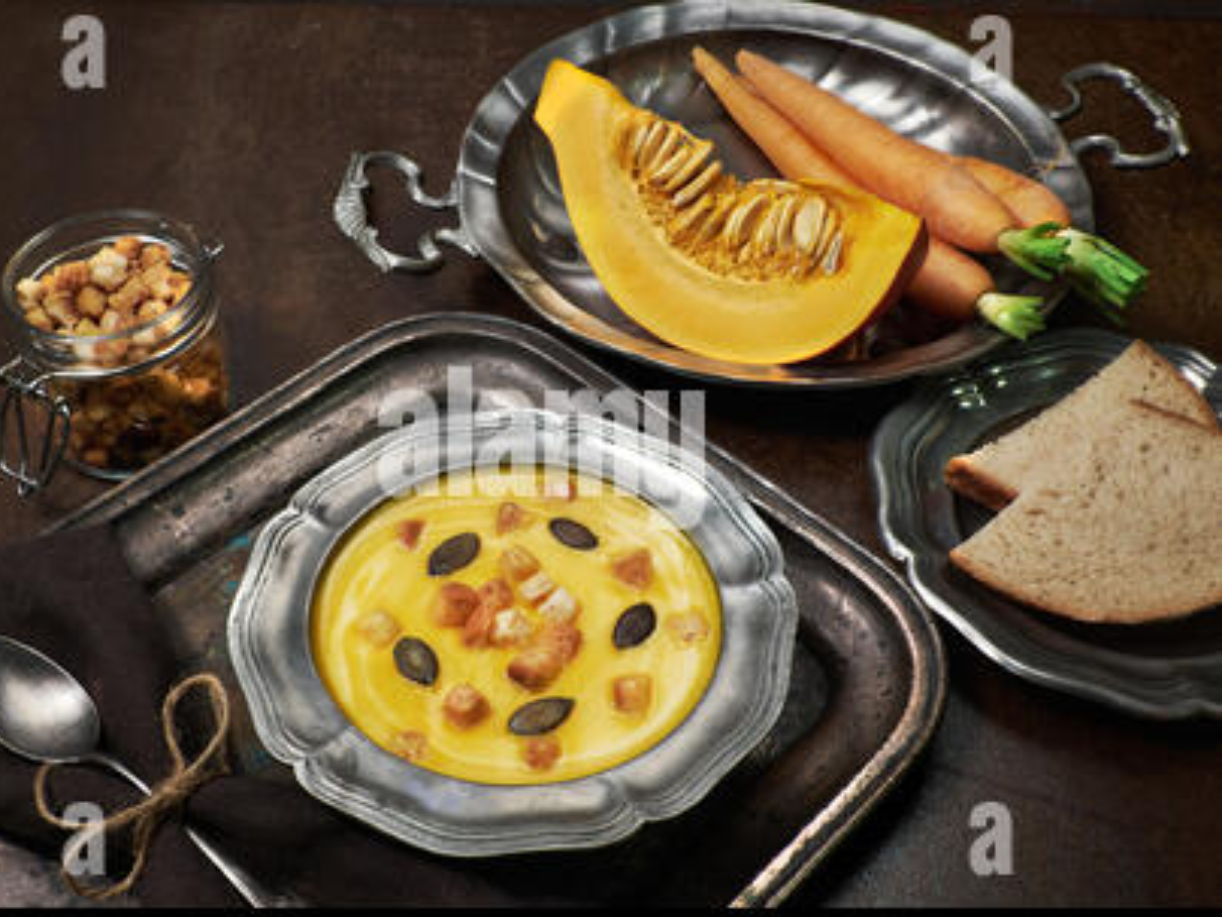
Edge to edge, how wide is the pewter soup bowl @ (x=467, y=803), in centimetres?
20.5 cm
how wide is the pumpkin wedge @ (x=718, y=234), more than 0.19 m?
no
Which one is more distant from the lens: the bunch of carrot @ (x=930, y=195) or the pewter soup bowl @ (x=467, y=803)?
the bunch of carrot
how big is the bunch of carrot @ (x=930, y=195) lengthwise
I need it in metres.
0.231 m
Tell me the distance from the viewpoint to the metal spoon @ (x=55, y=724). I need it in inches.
28.3 in
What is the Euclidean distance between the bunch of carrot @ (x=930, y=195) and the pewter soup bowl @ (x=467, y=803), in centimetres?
39.6 cm
